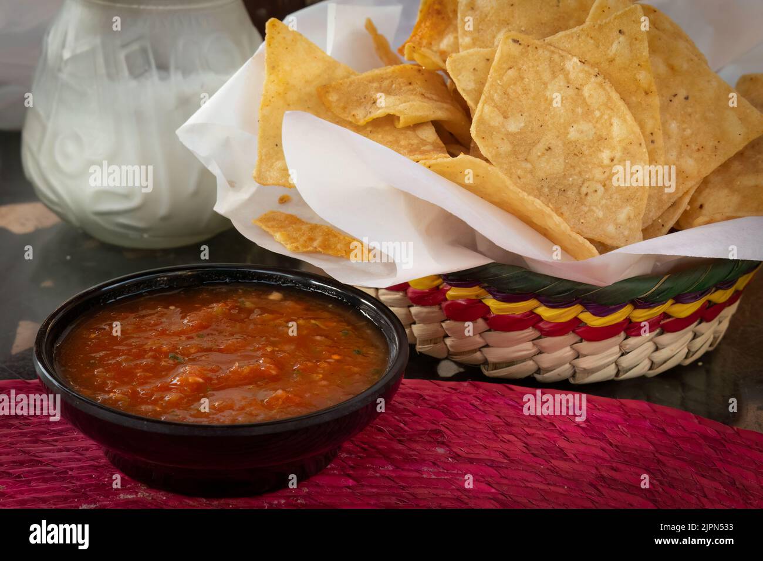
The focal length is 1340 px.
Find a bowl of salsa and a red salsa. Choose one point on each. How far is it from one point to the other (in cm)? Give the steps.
Bowl of salsa: pixel (220, 374), depth ≈ 40.6 cm
Red salsa: pixel (223, 355), depth ≈ 41.7 cm
Difference across the image ≈ 0.5 cm
Depth difference = 41.7 - 40.6 = 1.1 cm
Distance = sqrt(difference across the image^2 + depth difference^2) = sqrt(0.5^2 + 1.1^2) = 1.2 cm
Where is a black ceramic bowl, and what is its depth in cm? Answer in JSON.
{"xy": [220, 444], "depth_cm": 38.0}
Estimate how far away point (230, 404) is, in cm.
39.4
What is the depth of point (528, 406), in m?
0.470
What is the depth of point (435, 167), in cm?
45.6
